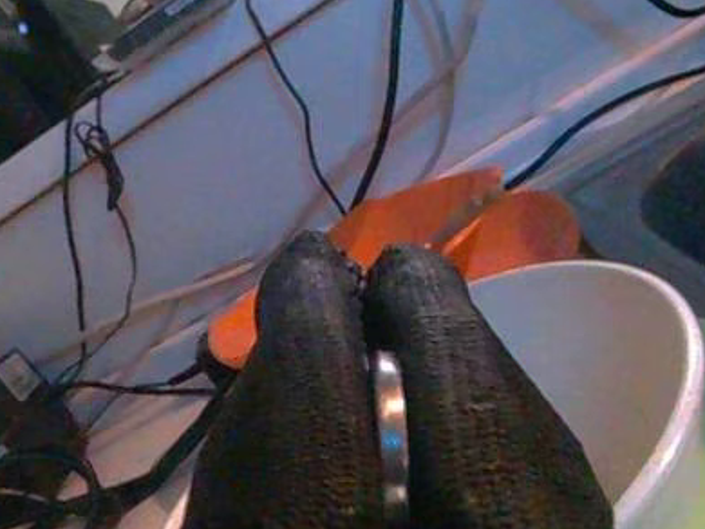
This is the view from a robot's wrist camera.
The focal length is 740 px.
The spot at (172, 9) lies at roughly 47.7cm from the camera.
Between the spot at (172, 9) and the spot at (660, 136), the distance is 33.2cm.
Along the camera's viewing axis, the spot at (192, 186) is 55.8cm out.
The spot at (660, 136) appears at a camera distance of 48.7cm.
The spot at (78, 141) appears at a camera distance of 53.8cm.
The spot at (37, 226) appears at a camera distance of 57.7cm.
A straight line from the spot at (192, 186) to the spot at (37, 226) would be 13.6cm long.
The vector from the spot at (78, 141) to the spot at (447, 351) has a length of 52.4cm.
